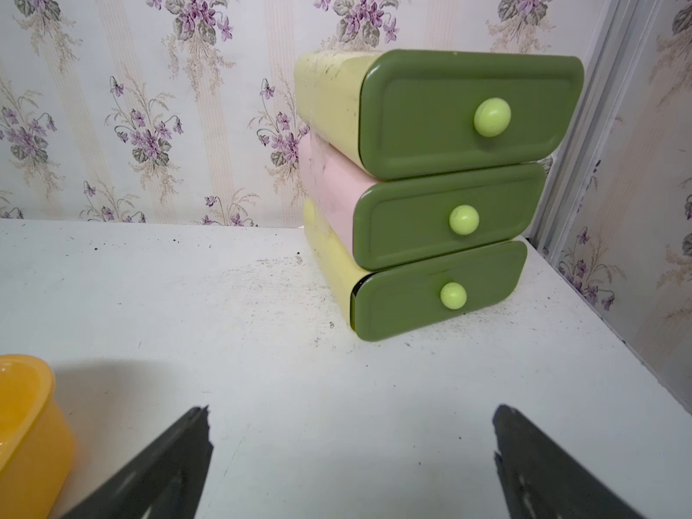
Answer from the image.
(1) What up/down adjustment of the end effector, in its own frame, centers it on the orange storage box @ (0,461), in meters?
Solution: The up/down move of the end effector in its own frame that lines it up with the orange storage box @ (0,461) is 0.056 m down.
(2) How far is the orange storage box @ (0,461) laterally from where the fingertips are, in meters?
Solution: Roughly 0.165 m left for the orange storage box @ (0,461).
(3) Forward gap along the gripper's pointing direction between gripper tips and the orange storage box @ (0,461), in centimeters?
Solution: Roughly 2.0 cm ahead of the tips.
